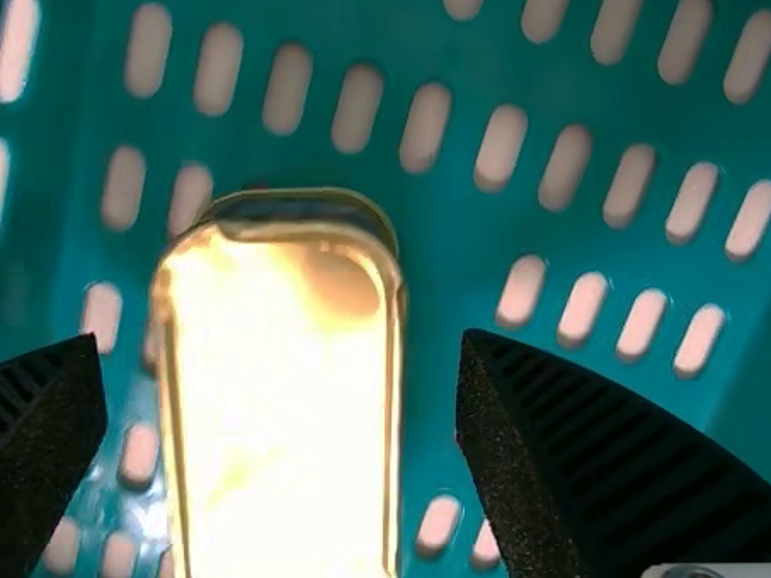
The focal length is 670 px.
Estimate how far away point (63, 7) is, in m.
0.15
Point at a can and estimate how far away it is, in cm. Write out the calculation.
Location: (281, 430)
Endpoints: (160, 415), (400, 415)
Apparent size = 400 - 160 = 240 px
Actual size ≈ 5.0 cm
Distance = focal length · actual size / apparent size = 670 · 5.0 / 240 = 14.0 cm
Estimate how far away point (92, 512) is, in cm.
20.0
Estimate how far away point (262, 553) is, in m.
0.15
